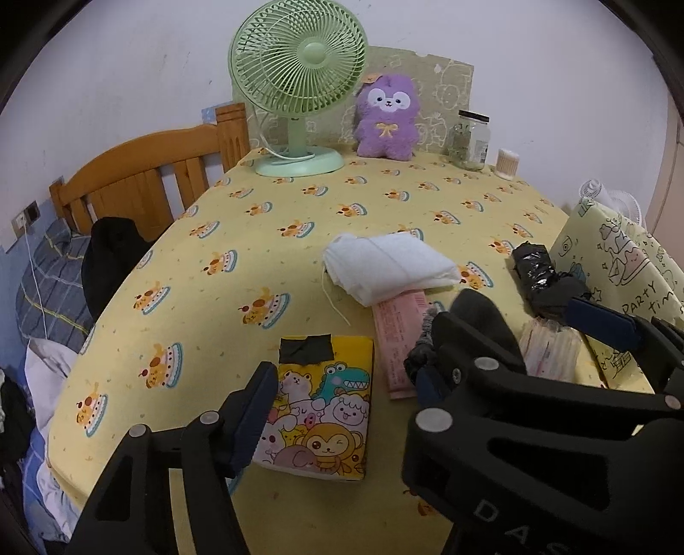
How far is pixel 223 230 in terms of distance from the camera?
27.3 centimetres

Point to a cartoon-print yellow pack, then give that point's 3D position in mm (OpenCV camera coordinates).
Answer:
(324,405), at (-9, 49, 113)

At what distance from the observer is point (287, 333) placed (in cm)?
17.2

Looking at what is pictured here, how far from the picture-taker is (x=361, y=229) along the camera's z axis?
10.72 inches

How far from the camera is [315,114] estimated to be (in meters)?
0.341

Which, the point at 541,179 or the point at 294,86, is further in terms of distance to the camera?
the point at 541,179

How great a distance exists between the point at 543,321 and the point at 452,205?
231mm

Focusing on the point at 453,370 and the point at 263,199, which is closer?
the point at 453,370

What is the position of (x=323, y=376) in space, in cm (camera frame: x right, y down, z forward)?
(-1.0, 3.8, 12.5)

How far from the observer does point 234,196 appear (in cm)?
35.1

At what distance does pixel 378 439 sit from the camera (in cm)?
12.2

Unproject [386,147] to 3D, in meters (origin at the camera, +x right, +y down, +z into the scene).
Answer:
(0.087, -0.318, 0.486)

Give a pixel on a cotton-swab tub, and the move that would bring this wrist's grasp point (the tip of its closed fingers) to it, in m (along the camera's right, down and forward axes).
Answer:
[507, 162], offset (0.387, -0.359, 0.345)

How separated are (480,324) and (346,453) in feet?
0.278

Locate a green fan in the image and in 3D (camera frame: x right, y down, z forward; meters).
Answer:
(299, 86), at (-0.063, -0.295, 0.273)

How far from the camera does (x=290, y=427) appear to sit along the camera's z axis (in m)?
0.105

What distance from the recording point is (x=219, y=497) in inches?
1.68

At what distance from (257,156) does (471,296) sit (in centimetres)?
59.5

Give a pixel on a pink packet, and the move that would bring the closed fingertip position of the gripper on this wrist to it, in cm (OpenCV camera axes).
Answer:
[396, 341], offset (3.2, -0.8, 2.8)

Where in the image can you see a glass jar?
[470, 138]

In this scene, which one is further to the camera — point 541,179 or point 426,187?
point 541,179

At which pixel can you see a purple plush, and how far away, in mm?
(387, 117), 446 mm

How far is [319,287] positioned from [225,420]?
0.472ft
